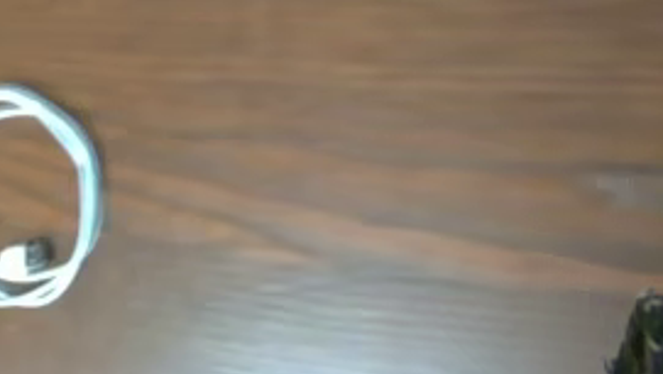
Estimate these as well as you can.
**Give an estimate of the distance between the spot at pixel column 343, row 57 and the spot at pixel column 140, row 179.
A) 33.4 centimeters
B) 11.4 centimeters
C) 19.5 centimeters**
B

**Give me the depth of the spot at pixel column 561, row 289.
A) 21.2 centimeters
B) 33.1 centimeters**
B

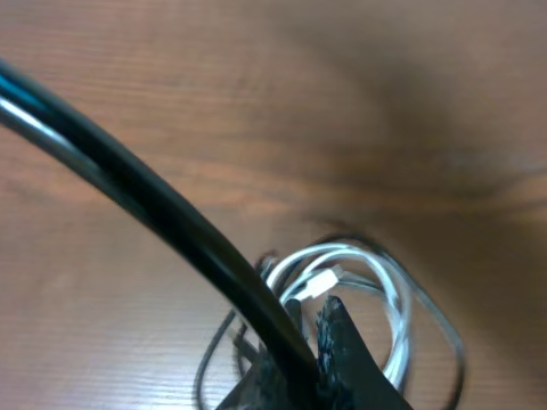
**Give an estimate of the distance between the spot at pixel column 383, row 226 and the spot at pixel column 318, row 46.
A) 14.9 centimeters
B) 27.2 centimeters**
A

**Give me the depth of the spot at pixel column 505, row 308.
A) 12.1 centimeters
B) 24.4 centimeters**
B

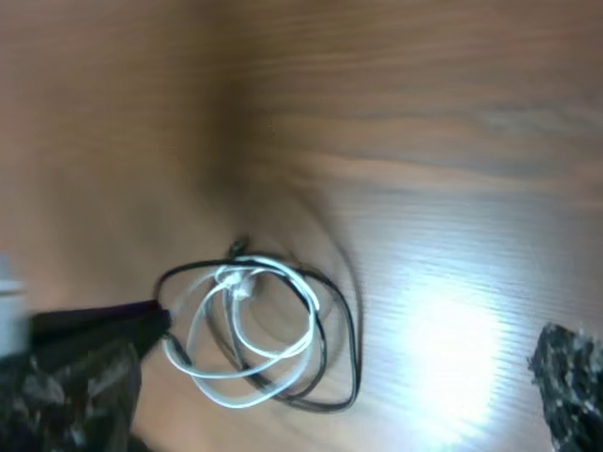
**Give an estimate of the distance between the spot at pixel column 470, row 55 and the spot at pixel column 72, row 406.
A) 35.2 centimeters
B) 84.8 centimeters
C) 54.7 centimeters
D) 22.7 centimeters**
D

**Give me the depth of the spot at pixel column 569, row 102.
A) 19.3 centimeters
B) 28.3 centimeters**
A

